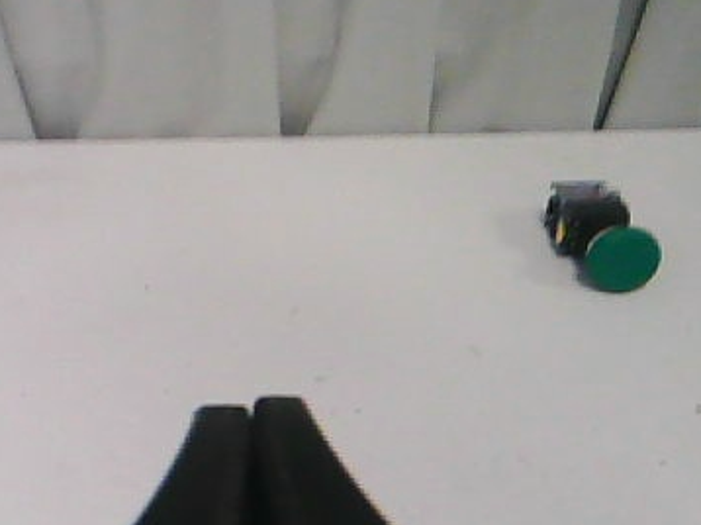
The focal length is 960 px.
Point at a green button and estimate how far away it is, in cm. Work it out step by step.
Pixel: (625, 255)
Endpoints: (584, 259), (658, 259)
Apparent span = 658 - 584 = 74 px
True span ≈ 3.7 cm
Depth = focal length · true span / apparent span = 960 · 3.7 / 74 = 48.0 cm
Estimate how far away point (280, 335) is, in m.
0.482
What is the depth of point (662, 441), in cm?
42.0
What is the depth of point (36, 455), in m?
0.409
